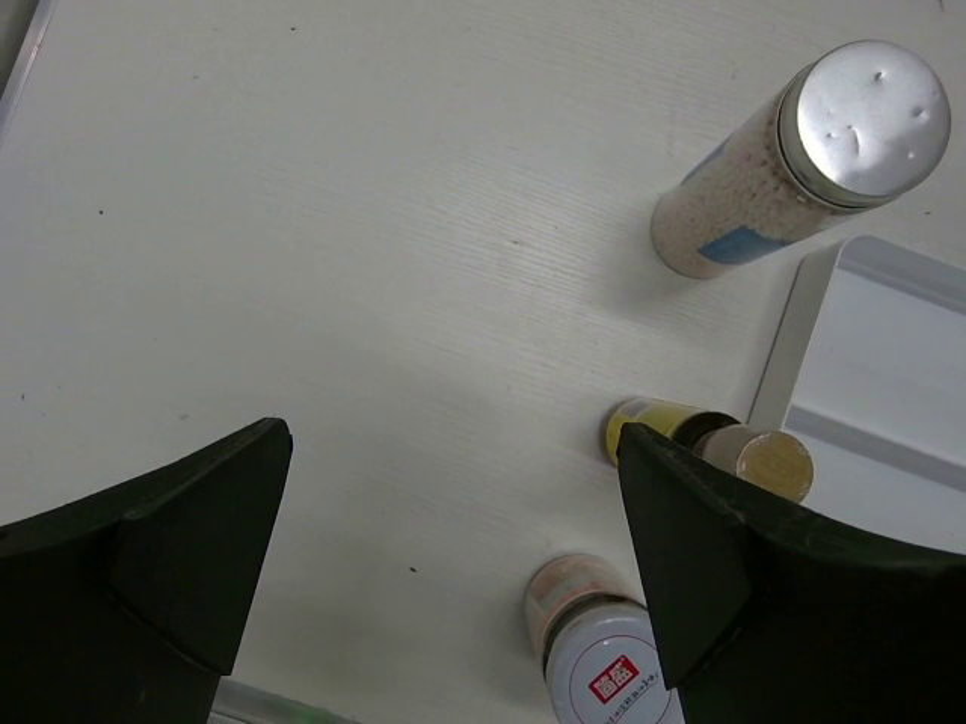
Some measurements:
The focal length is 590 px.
> Check whether the width of the silver-lidded jar at pixel (x=853, y=134) is under 10 centimeters.
yes
> Compute the depth of the white tray in camera coordinates. In centimeters, please. Leave out the unit.
34.9
> What size is the silver-lidded jar at pixel (x=853, y=134) along its longest edge (centimeters)? Leave out the unit.
15.1
